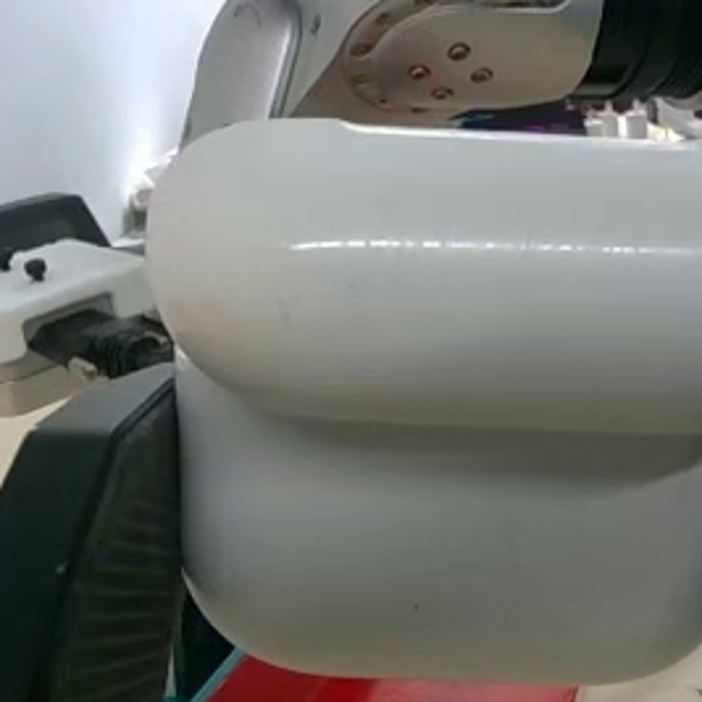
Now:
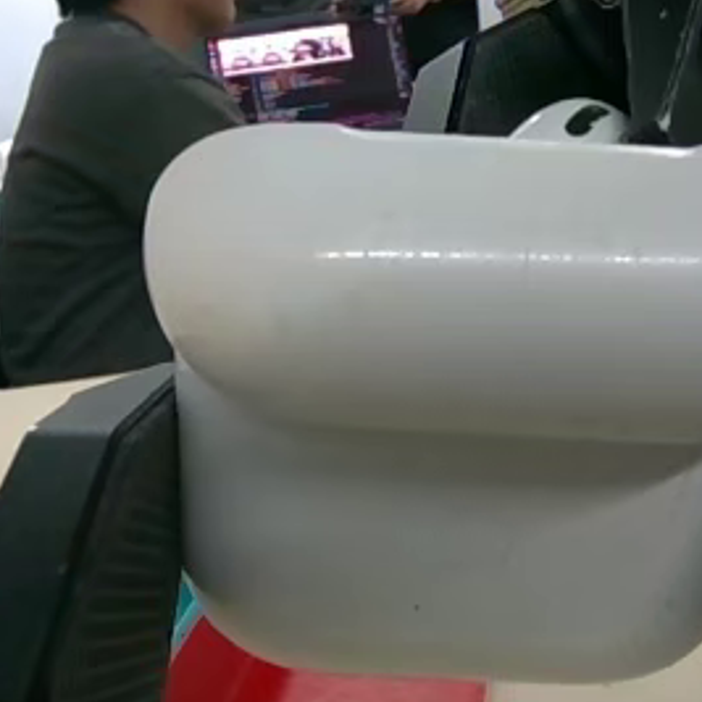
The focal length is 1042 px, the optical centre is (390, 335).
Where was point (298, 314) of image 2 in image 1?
moved
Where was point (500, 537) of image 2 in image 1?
moved
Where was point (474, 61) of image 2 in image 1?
moved
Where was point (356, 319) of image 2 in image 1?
moved
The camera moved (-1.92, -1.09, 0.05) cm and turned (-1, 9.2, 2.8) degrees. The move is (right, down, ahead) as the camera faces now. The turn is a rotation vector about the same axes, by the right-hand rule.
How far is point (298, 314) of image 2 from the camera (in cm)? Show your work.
In image 1: it moved, so can't triangulate
Depth by eye ≈ 7.5 cm
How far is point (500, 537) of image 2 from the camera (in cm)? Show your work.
In image 1: it moved, so can't triangulate
Depth by eye ≈ 8.6 cm
